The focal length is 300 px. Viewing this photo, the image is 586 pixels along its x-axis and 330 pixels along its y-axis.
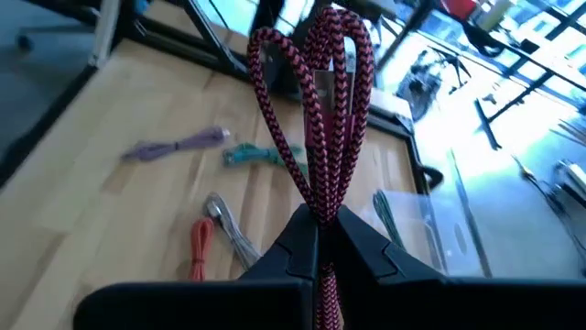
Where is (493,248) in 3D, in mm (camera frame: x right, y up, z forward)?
(1332, -574, 2011)

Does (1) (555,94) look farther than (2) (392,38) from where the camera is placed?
Yes

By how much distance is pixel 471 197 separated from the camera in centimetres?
224.5

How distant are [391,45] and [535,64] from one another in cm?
110.2

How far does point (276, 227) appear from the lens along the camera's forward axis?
1.695 feet

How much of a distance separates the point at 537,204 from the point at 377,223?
9.031ft

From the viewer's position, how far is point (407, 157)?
2.566ft

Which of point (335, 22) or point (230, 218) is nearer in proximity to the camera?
point (335, 22)

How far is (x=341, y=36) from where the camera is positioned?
0.082 meters

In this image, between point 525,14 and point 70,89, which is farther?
point 525,14

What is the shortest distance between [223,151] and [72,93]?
0.272 m

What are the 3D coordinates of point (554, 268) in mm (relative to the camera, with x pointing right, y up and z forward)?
(1877, -757, 2152)

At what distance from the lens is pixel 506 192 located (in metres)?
2.483

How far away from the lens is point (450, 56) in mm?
3288

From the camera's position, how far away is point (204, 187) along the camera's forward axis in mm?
505

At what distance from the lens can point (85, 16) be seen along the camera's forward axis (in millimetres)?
598

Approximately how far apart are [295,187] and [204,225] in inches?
7.67
